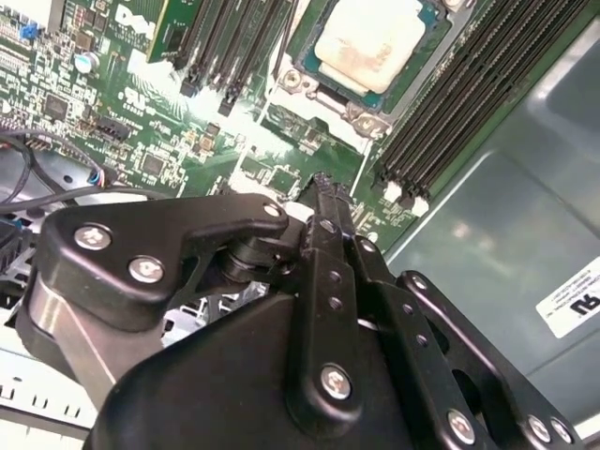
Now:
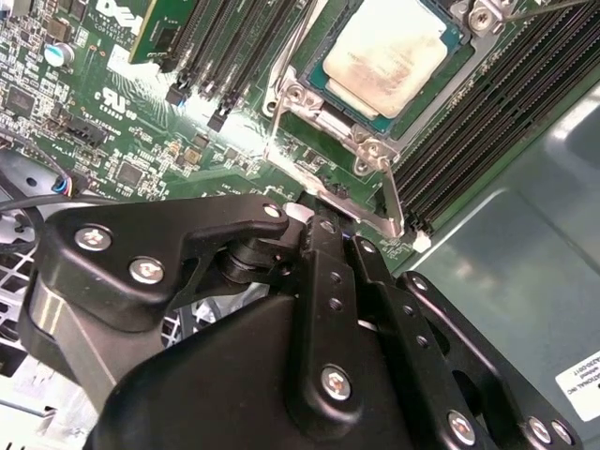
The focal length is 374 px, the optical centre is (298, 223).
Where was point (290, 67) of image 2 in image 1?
[285, 55]
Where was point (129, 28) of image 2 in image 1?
[144, 34]
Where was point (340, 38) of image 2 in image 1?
[328, 25]
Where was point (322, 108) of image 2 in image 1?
[317, 89]
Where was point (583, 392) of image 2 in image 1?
[558, 314]
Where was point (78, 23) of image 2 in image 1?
[100, 34]
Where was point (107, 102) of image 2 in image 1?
[129, 101]
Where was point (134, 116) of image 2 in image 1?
[153, 111]
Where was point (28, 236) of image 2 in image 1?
hidden
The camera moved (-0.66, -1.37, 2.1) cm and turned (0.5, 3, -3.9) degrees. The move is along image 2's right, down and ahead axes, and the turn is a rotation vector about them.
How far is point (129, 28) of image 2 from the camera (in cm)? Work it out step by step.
In image 1: (144, 34)
Lens distortion: small
Without the rotation = (144, 34) rotated by (-0.5, -3, 3.9) degrees = (135, 23)
Parallax in x = 135 - 129 = 6 px, too small to triangulate
Estimated depth: about 16.1 cm
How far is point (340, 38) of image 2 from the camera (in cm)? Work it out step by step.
In image 1: (328, 25)
Lens distortion: small
Without the rotation = (328, 25) rotated by (-0.5, -3, 3.9) degrees = (321, 32)
Parallax in x = 321 - 340 = -19 px
Pixels from centre = 321 - 298 = 23 px
Depth = (focal length * move right - pixels from centre * move ahead) / parallax = (374 * (-0.66) - 23 * 2.1) / (-19) = (-246.84 - 48.3) / (-19) = -295.14 / (-19) = 15.5 cm
